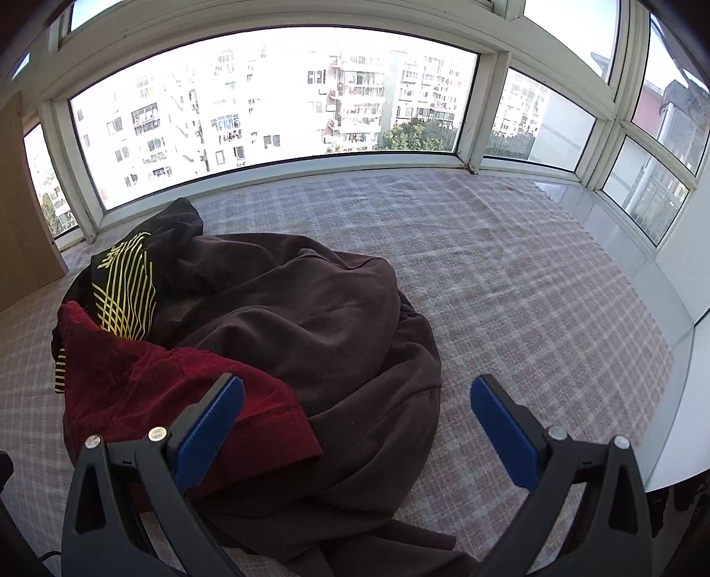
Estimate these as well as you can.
How far is the spot at column 136, row 365 from where the picture was taken? I need it in inches. Number only. Answer: 5.6
quick q: the spot at column 149, row 383 farther from cam than the spot at column 228, row 334? Answer: No.
Less than 8 inches from the camera: is that where the spot at column 341, row 107 is? Answer: No.
